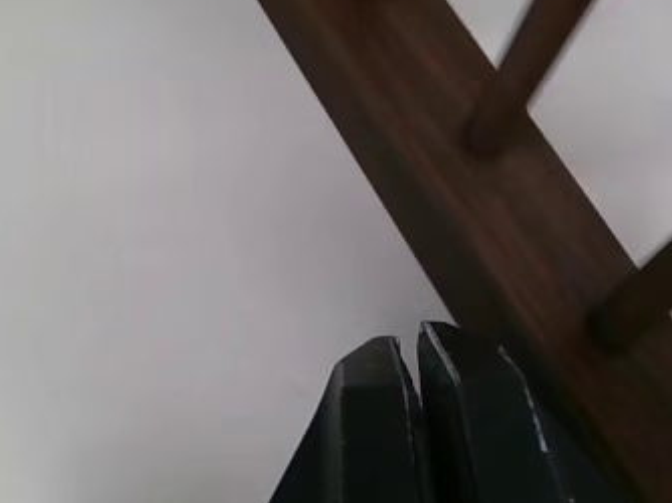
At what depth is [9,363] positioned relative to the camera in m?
0.123

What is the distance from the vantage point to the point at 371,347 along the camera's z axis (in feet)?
0.291

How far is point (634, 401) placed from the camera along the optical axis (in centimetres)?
11.0

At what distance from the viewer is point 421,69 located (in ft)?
0.442

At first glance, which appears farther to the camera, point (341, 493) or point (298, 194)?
point (298, 194)

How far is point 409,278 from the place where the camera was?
14.1 cm

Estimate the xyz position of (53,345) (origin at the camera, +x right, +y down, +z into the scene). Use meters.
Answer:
(-0.045, 0.015, 0.125)

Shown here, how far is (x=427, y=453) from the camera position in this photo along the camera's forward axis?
7.3cm

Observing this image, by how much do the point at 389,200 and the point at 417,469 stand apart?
8.1cm

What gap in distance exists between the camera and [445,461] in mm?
71

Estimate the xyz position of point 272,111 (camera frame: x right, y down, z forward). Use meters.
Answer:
(-0.012, -0.027, 0.156)

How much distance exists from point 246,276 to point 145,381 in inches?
0.98

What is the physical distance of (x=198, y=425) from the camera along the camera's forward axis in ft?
0.401

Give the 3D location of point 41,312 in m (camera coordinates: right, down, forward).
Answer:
(-0.048, 0.010, 0.128)

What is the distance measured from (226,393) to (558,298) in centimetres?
5.3

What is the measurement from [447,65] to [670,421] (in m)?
0.067

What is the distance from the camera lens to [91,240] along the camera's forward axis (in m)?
0.135

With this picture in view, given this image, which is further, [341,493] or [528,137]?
[528,137]

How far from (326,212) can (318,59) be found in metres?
0.027
